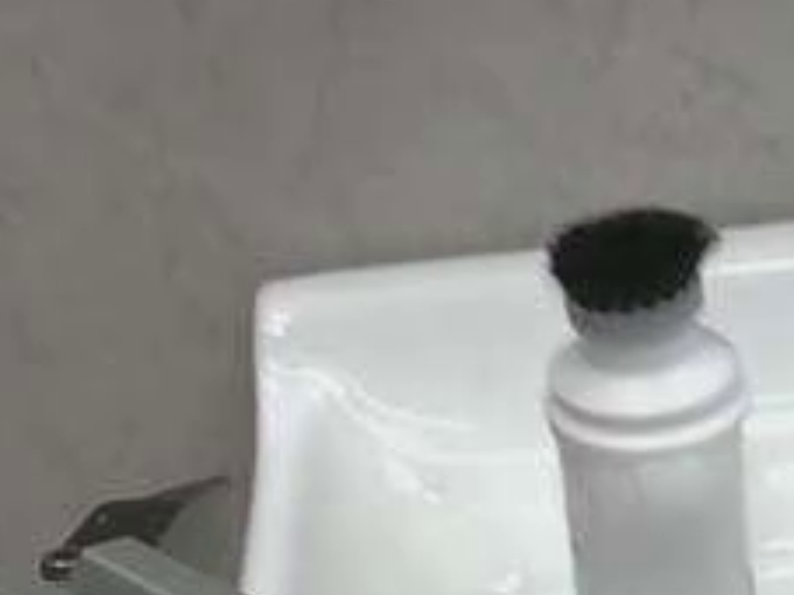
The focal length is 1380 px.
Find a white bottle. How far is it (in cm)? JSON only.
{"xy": [645, 393], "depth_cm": 25.5}
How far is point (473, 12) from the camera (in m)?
0.41
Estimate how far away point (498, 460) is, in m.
0.41
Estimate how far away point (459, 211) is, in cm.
43.9
